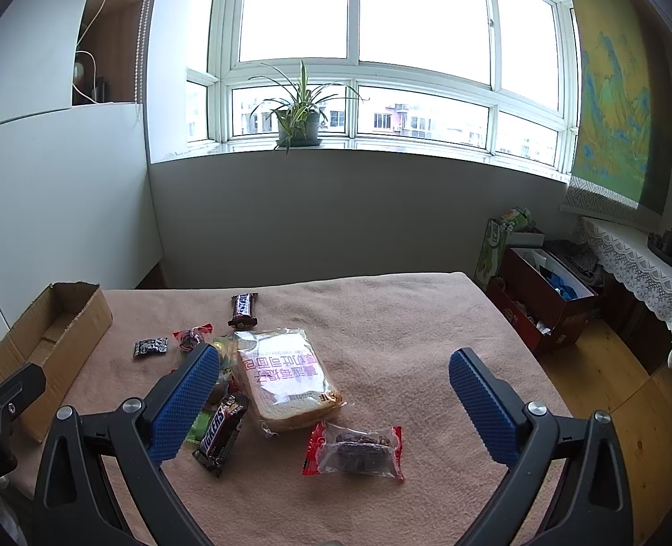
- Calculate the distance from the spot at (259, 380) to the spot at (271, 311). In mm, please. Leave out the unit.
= 163
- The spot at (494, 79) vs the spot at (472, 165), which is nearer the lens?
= spot at (472, 165)
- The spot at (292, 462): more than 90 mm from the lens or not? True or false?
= True
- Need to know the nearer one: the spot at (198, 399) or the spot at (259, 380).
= spot at (198, 399)
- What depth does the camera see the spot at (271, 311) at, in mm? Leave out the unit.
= 385
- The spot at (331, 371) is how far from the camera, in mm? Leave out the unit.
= 299
